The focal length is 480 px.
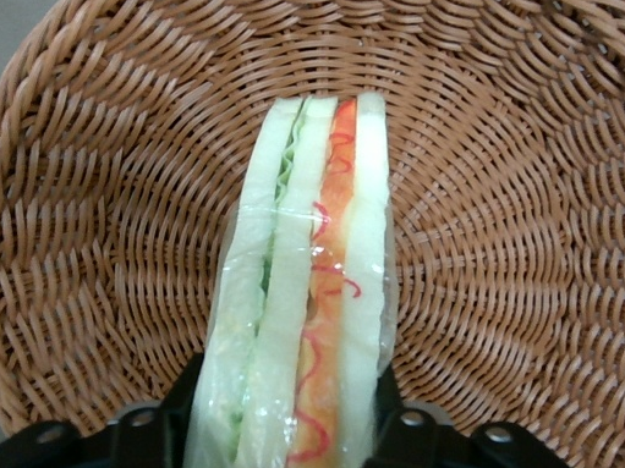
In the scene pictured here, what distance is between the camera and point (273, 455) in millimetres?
117

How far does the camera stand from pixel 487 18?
18.0cm

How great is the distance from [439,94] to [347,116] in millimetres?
51

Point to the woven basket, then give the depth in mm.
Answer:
(544, 232), 213 mm

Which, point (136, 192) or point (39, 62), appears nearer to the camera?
point (39, 62)

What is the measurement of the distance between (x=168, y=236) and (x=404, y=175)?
4.43 inches

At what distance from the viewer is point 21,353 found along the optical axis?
0.20 meters

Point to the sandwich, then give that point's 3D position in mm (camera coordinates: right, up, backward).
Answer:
(303, 329), at (-2, -27, -134)

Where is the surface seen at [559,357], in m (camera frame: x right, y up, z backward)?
(0.119, -0.059, -0.224)

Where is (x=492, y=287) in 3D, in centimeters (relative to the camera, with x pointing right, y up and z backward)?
(8.3, -2.5, -21.6)

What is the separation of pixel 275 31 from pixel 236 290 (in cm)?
12.1

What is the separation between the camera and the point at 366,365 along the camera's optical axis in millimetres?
131

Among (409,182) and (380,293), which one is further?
(409,182)

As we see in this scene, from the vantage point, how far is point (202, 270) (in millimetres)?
224

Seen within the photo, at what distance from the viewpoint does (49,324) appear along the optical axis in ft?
0.68

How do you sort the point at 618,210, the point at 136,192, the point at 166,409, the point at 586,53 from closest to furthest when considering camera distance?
1. the point at 166,409
2. the point at 586,53
3. the point at 618,210
4. the point at 136,192

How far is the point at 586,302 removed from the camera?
0.699 feet

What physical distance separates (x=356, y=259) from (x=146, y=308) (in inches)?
4.96

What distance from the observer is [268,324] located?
0.14 metres
